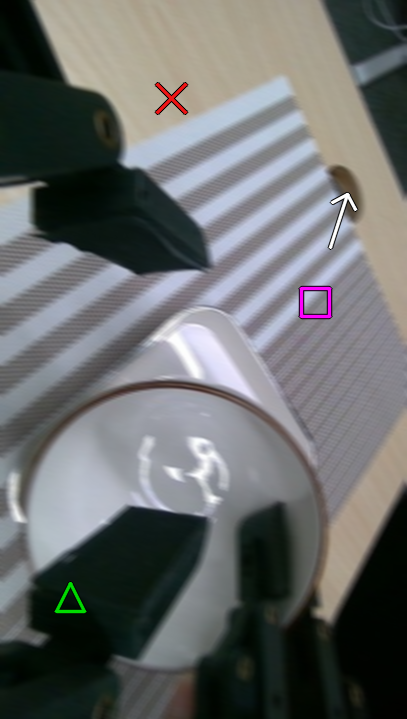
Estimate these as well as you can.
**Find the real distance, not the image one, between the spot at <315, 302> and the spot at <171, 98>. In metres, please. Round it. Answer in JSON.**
{"value_m": 0.17}

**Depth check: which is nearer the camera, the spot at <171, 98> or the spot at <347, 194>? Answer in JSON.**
{"value": "spot at <171, 98>"}

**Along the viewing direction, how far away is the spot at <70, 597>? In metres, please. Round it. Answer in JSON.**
{"value_m": 0.07}

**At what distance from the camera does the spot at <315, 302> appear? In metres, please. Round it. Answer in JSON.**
{"value_m": 0.29}

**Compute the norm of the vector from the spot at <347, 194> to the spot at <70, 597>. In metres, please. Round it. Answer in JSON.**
{"value_m": 0.35}

